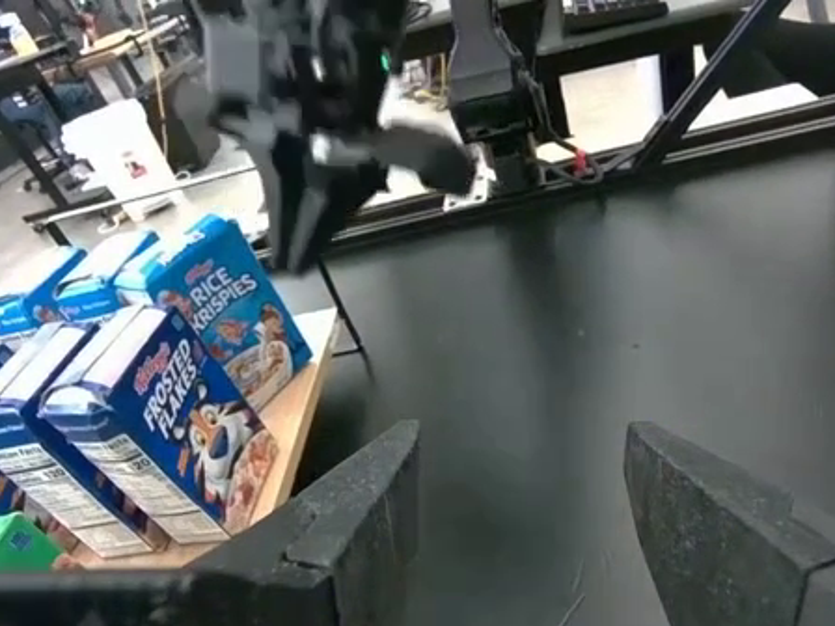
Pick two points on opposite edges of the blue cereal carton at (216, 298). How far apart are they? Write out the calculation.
Physical size ≈ 12.5 cm
Edges: (161, 243), (291, 373)
Size in the image = sqrt((291 - 161)^2 + (373 - 243)^2) = 184 px
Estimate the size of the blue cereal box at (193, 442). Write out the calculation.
Physical size ≈ 12.3 cm
Edges: (89, 344), (254, 500)
Size in the image = sqrt((254 - 89)^2 + (500 - 344)^2) = 227 px
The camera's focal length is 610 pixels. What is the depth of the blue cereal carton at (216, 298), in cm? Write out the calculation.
Distance = focal length * physical size / size in the image = 610 * 12.5 / 184 = 41.4 cm
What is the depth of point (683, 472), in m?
0.083
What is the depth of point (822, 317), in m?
0.419
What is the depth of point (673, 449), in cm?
9.1
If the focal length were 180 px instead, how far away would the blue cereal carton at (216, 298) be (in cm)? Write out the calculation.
Distance = focal length * physical size / size in the image = 180 * 12.5 / 184 = 12.2 cm
